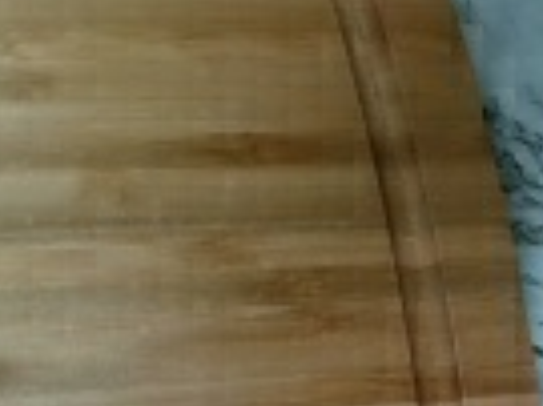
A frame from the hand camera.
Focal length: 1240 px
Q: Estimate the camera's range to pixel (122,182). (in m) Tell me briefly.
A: In this image, the depth of pixel (122,182) is roughly 0.260 m.
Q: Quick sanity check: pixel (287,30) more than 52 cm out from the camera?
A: nope
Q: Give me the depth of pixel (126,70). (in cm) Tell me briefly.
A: The estimated depth of pixel (126,70) from the camera is 26.7 cm.
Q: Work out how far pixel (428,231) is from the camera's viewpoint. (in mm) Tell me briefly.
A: The camera sees pixel (428,231) at a depth of 259 mm.
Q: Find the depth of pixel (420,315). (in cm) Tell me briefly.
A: The distance between the lens and pixel (420,315) is 25.3 cm.
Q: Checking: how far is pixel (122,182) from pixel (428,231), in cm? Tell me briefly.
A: Taking depth into account, pixel (122,182) and pixel (428,231) are 6.2 cm apart.
